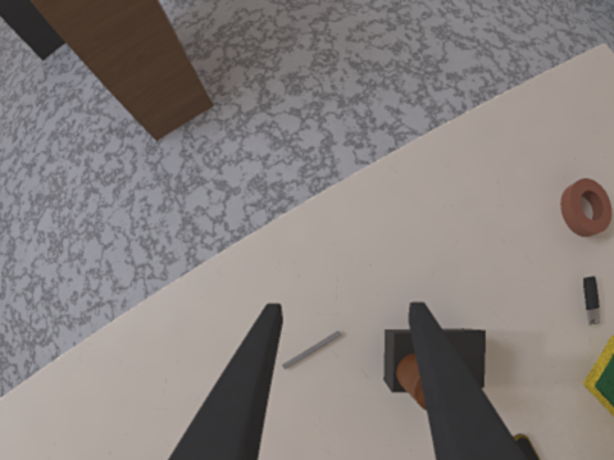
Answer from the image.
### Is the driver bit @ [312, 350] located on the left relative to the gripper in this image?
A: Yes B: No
A

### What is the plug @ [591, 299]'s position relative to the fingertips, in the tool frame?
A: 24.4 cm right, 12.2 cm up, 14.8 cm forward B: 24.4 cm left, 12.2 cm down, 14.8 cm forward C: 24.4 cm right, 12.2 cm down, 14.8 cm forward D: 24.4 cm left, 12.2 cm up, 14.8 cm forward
C

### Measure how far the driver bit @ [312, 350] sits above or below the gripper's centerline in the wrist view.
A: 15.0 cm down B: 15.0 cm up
A

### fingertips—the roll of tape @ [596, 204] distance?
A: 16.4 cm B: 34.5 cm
B

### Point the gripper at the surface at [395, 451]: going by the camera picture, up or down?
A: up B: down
B

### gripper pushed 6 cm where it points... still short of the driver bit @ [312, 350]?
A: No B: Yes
B

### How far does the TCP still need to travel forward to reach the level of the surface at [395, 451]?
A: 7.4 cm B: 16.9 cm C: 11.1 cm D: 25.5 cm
A

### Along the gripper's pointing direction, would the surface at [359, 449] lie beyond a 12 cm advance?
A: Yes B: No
B

